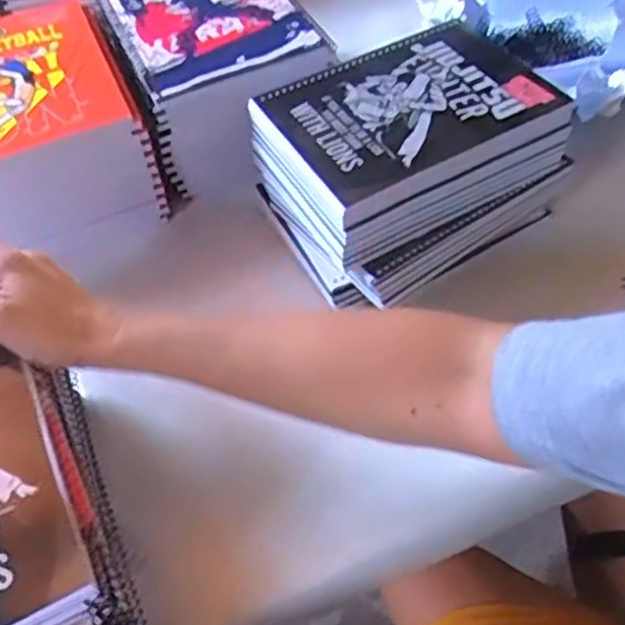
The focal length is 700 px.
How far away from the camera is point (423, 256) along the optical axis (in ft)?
1.672

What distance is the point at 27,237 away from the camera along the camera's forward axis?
56.8 centimetres

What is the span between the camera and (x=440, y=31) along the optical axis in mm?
571

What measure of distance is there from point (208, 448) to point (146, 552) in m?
0.078

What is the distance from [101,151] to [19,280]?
0.183m

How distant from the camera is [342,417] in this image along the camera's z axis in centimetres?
38.0

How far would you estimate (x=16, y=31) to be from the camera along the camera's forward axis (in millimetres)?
616

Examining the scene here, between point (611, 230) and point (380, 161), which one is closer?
point (380, 161)

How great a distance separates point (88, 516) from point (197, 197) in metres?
0.350

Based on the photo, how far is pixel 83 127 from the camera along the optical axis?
53.2 cm

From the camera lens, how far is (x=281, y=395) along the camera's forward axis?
15.26 inches

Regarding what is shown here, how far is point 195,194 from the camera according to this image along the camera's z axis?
63.0 centimetres

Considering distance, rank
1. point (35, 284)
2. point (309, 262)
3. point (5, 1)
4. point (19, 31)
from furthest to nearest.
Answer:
point (5, 1), point (19, 31), point (309, 262), point (35, 284)

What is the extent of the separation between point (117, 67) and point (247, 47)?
0.107 m

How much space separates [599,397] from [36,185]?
17.43 inches

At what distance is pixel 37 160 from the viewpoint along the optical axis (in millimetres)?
531

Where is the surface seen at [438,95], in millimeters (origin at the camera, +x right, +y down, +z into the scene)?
(95, -164, 528)

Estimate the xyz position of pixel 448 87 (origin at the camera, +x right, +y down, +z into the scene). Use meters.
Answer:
(0.103, -0.172, 0.532)

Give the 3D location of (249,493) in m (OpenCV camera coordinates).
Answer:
(-0.044, 0.125, 0.486)

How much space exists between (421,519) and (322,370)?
17.7cm

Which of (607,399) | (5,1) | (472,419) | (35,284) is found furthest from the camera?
(5,1)

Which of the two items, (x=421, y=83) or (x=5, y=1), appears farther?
(x=5, y=1)

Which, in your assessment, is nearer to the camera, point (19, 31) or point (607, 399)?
point (607, 399)
